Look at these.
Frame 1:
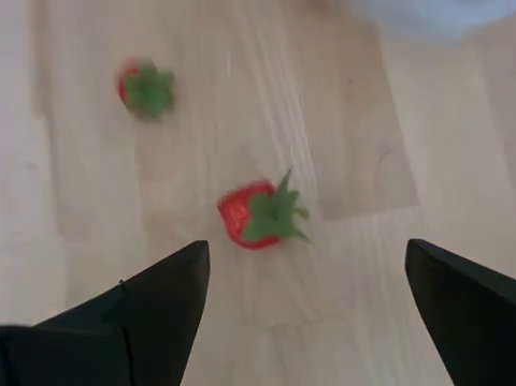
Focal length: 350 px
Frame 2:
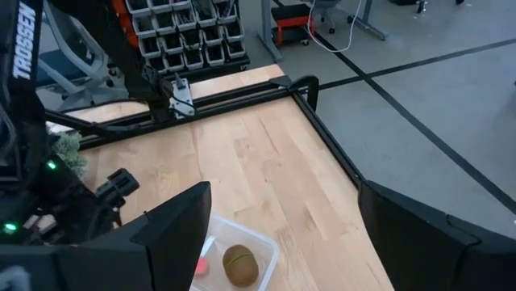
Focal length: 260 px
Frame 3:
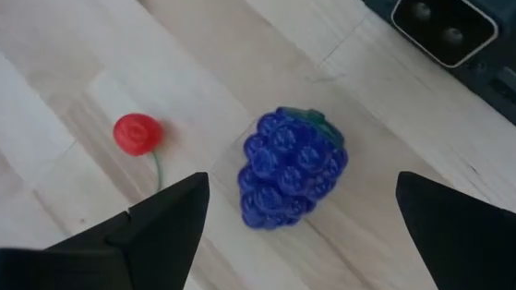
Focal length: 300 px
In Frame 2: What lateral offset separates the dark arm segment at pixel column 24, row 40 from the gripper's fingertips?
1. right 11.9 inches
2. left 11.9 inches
2
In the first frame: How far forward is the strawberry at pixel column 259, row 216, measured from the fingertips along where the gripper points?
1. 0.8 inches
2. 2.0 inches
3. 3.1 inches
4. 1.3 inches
2
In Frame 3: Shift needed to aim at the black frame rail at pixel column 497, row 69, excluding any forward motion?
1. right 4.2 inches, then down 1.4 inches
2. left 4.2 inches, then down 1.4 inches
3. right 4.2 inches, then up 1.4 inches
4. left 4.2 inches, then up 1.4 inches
3
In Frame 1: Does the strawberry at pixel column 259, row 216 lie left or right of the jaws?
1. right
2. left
2
